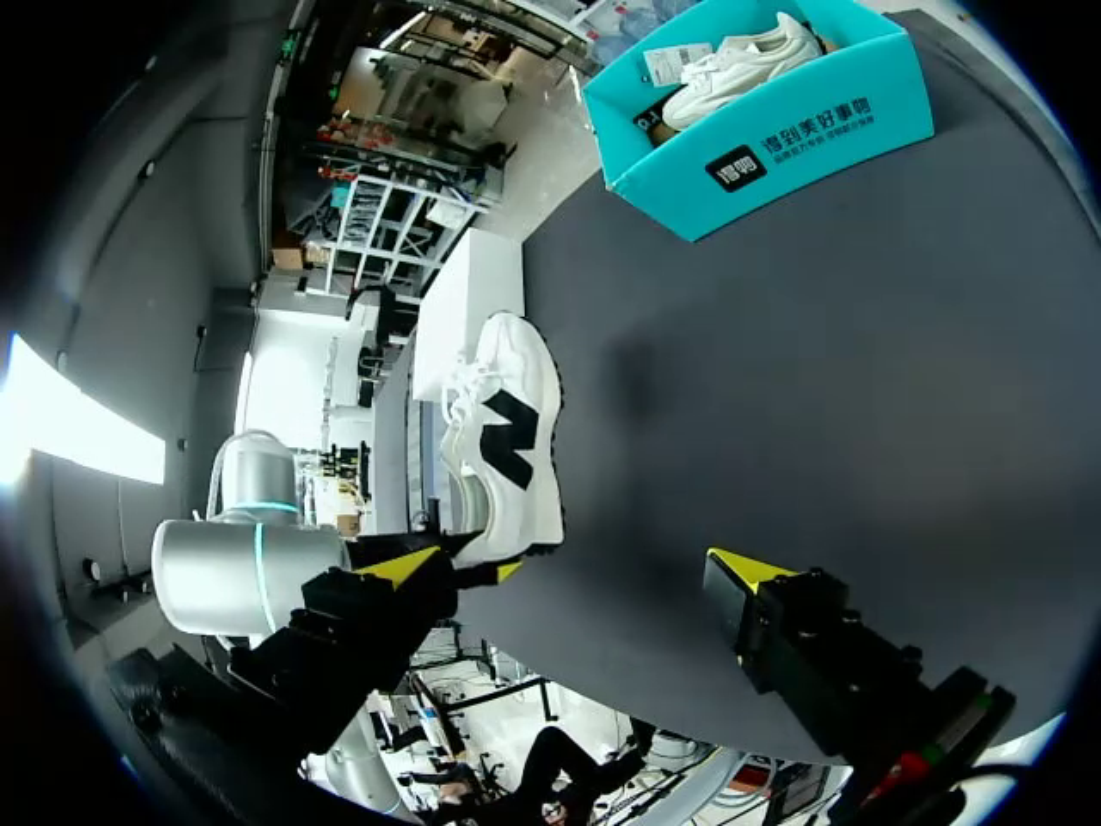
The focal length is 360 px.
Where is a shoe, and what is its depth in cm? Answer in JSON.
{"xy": [503, 405], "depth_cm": 38.0}
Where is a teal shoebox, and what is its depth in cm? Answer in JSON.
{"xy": [735, 164], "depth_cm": 28.2}
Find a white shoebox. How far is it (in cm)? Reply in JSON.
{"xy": [479, 283], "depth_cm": 68.1}
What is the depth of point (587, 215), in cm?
60.8
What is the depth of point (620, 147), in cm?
37.7
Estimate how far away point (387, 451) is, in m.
1.942
